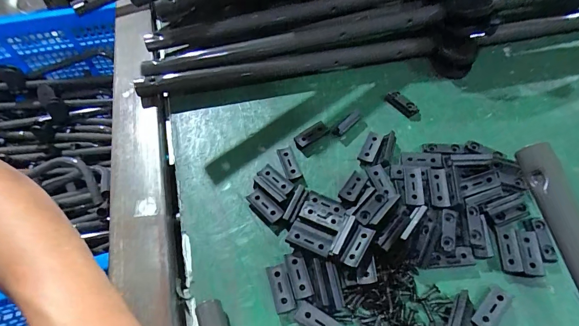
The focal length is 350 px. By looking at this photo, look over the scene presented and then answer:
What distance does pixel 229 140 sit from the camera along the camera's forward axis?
35.3cm

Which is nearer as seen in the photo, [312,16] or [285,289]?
[285,289]

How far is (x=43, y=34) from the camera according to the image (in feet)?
2.919

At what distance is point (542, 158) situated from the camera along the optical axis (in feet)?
0.669

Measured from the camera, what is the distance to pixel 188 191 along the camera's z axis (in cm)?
32.2

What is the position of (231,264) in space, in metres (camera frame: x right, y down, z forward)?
(-0.046, 0.081, 0.282)

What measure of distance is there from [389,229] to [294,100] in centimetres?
17.6

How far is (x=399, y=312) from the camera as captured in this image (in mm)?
255

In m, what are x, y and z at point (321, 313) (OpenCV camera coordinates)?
(0.022, 0.107, 0.252)

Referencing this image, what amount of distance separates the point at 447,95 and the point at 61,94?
3.169ft

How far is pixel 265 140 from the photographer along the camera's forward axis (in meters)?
0.349

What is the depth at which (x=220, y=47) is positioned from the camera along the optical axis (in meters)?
0.372

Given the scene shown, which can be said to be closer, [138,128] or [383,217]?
[383,217]

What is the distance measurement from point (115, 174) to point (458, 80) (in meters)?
0.364

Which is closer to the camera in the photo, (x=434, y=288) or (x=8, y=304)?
(x=434, y=288)

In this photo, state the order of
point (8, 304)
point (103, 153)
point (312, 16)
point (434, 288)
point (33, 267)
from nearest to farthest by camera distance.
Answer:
point (33, 267) → point (434, 288) → point (312, 16) → point (8, 304) → point (103, 153)

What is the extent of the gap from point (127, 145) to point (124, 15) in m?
0.221

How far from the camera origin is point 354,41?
39.7 cm

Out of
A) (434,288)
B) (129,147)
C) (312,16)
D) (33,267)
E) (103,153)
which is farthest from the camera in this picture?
(103,153)

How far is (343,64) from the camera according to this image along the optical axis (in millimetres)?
405

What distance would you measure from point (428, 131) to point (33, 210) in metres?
0.343

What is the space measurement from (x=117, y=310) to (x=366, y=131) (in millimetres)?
255

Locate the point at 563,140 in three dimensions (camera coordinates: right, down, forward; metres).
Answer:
(0.262, -0.022, 0.339)
